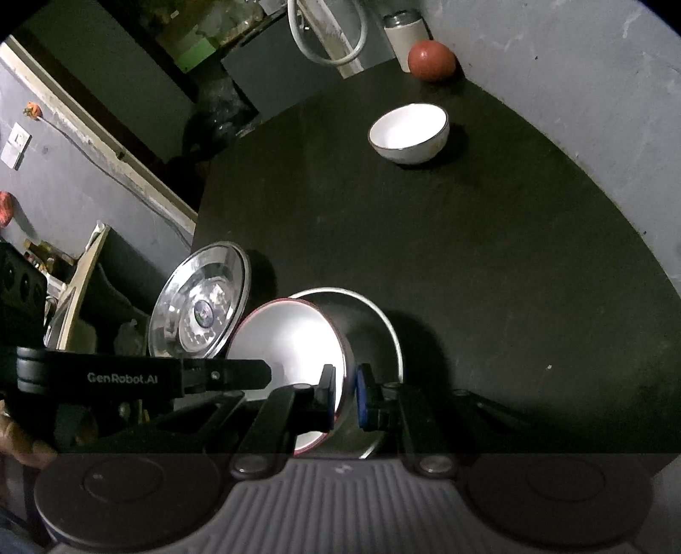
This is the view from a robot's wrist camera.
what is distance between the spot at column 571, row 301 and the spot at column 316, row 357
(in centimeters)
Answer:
17.9 cm
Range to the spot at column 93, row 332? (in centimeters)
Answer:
87.6 cm
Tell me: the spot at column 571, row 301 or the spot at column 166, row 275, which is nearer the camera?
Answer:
the spot at column 571, row 301
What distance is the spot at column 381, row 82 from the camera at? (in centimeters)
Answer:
46.0 cm
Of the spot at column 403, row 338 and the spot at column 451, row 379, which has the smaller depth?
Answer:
the spot at column 451, row 379
